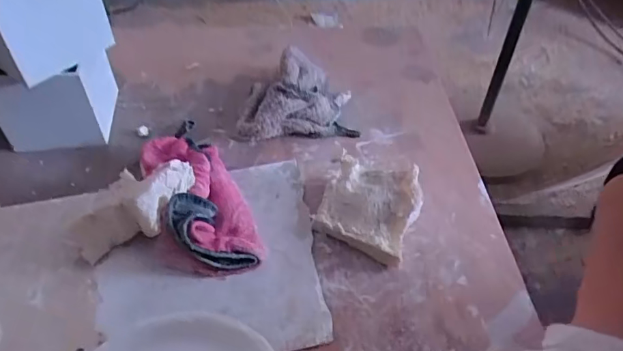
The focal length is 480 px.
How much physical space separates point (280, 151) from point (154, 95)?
21.8 cm

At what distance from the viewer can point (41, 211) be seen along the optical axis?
0.54 meters

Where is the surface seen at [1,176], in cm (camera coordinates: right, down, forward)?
(-37.1, 0.1, 58.0)

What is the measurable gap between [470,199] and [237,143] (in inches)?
11.41

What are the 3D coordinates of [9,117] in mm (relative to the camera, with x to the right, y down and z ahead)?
(-356, -69, 571)

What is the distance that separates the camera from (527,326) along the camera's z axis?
1.436 ft

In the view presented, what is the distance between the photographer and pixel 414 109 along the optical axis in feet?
2.20

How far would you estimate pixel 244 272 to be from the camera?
0.47 m

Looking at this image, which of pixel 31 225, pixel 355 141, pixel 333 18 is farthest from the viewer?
pixel 333 18

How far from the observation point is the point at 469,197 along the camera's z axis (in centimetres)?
54.4

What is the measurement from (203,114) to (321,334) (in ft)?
1.18

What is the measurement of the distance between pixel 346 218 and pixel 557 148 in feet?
4.37

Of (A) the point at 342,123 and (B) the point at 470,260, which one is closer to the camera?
(B) the point at 470,260

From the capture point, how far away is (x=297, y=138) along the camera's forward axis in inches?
24.67

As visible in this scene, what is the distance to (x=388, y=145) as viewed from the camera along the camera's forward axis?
0.61 m

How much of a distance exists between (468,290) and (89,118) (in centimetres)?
47.8

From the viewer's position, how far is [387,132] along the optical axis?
2.073ft

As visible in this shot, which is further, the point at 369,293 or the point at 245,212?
the point at 245,212

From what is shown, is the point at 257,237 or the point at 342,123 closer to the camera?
the point at 257,237

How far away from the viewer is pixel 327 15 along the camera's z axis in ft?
8.77

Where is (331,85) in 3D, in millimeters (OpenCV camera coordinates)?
(29, -127, 677)

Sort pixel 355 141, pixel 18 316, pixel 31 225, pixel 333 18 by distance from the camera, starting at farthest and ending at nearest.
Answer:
pixel 333 18 → pixel 355 141 → pixel 31 225 → pixel 18 316

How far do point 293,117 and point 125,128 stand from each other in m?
0.22
